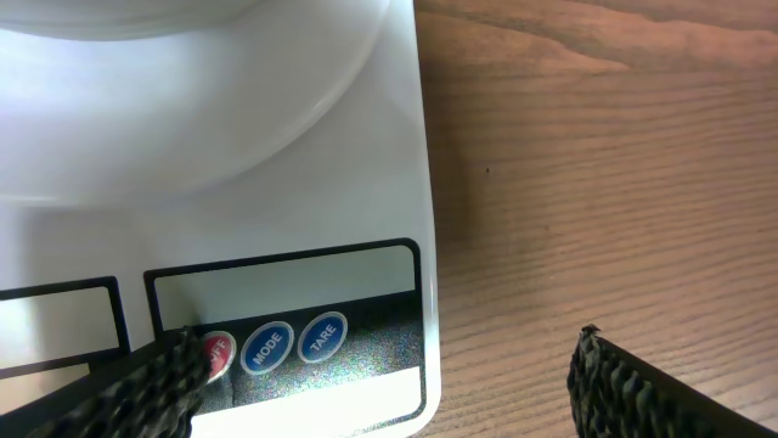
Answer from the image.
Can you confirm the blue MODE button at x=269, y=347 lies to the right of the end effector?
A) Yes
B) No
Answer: B)
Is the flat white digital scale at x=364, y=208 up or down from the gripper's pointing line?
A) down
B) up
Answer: B)
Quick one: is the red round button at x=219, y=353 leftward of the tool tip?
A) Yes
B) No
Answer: A)
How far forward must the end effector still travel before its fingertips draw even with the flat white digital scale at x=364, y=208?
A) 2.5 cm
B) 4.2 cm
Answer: A)
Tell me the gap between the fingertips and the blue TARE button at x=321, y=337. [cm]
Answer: 2.0 cm
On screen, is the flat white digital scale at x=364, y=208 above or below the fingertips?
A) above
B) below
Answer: A)
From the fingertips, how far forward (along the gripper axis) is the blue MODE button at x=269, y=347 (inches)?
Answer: 0.2 in
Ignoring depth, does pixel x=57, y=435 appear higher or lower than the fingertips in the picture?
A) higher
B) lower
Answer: B)
